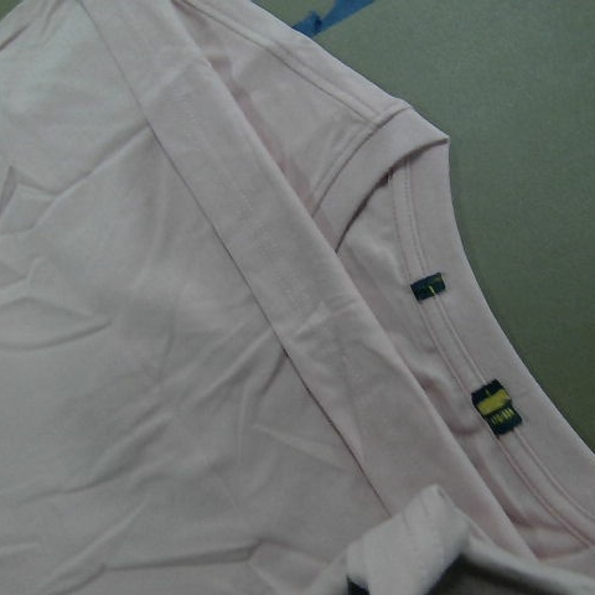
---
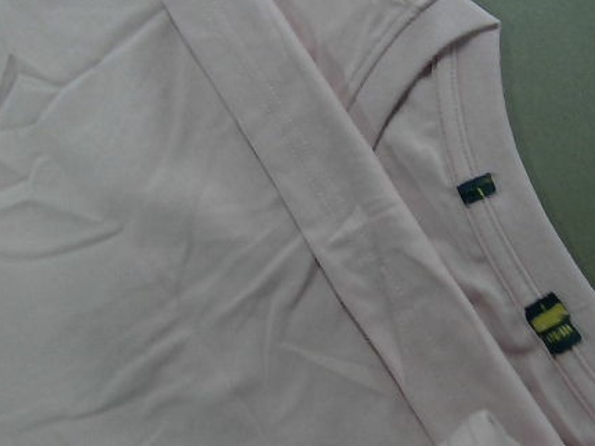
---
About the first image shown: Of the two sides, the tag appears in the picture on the right.
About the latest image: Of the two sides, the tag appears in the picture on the right.
